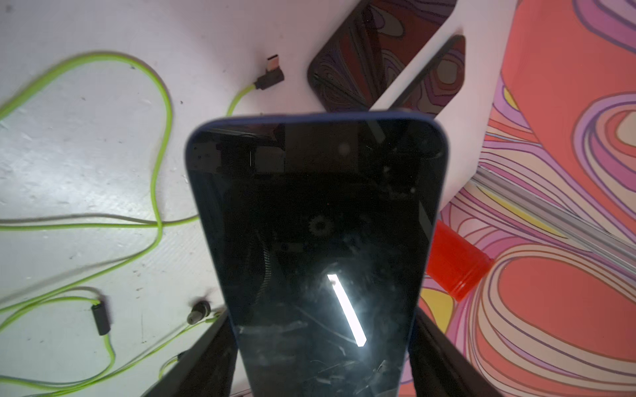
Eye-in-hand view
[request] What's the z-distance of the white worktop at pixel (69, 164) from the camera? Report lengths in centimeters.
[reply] 11.4 centimeters
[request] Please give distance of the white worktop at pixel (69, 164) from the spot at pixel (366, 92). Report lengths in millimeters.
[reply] 204 millimeters
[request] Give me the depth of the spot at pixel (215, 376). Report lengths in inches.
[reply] 3.1 inches
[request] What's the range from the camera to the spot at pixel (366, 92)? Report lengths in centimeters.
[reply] 19.9 centimeters
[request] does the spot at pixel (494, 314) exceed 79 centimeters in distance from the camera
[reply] No
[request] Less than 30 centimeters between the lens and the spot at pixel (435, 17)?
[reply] Yes
